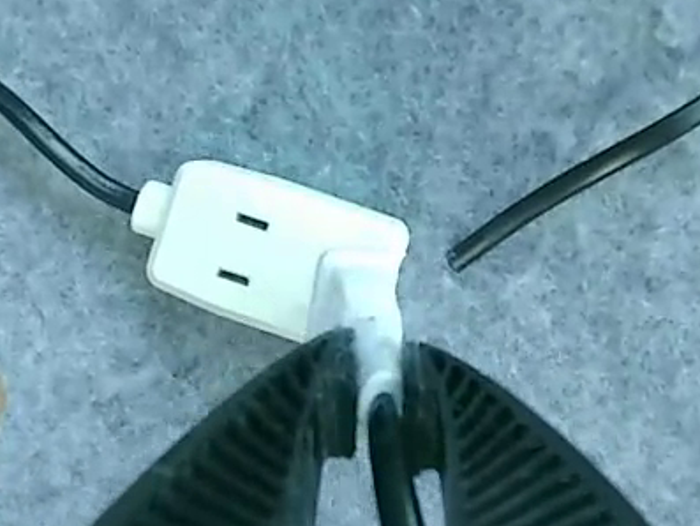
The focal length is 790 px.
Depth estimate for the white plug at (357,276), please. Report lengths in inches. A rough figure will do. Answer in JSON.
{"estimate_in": 6}

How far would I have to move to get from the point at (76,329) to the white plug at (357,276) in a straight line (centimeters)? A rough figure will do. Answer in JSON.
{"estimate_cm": 7}

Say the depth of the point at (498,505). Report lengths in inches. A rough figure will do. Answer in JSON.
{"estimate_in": 4}

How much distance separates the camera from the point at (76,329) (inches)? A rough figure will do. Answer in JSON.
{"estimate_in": 7}

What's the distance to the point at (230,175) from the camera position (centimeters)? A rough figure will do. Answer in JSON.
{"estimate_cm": 16}

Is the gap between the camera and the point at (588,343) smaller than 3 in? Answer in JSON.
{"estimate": false}

